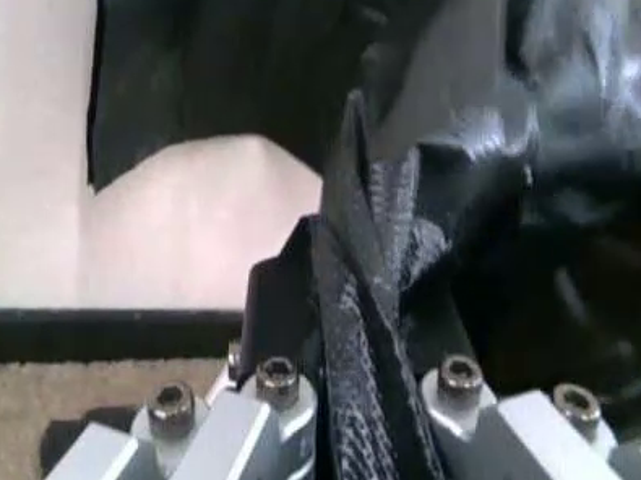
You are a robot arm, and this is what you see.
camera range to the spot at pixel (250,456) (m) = 0.075
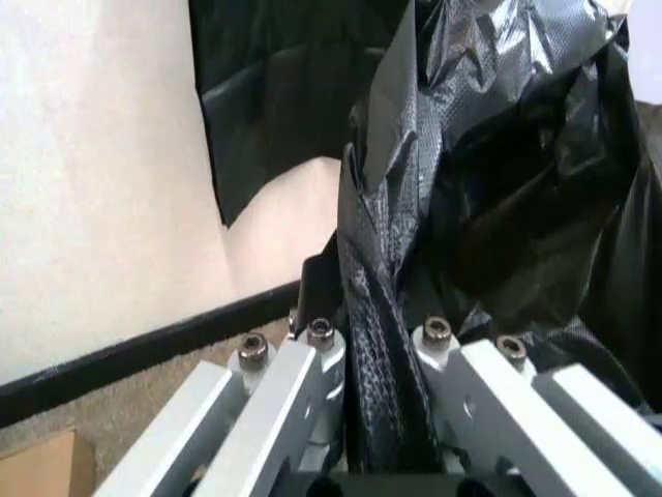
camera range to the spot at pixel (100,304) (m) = 0.418
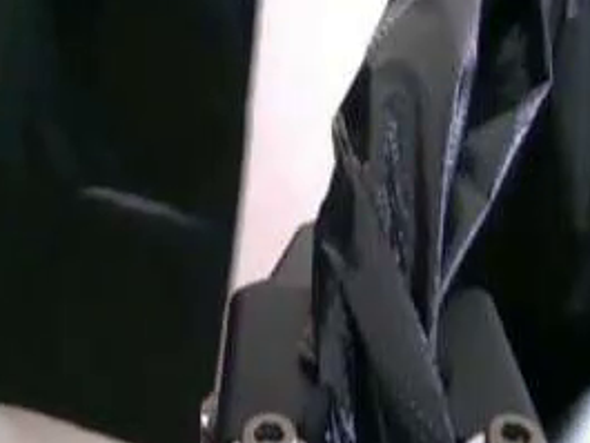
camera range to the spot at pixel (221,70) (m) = 0.374
